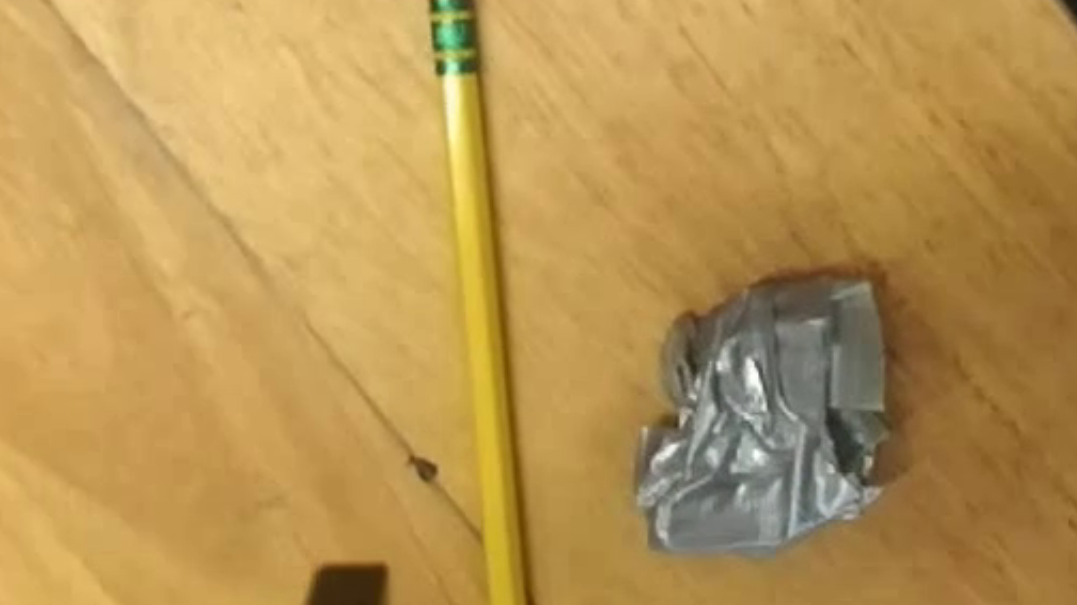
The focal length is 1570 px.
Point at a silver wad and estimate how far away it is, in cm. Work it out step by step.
Position in the image: (753, 473)
Edges: (761, 283), (761, 552)
Apparent span = 552 − 283 = 269 px
Real span ≈ 4.9 cm
Depth = focal length × real span / apparent span = 1570 × 4.9 / 269 = 28.6 cm
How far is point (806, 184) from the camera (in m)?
0.281
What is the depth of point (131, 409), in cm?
32.4
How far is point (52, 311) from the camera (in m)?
0.321
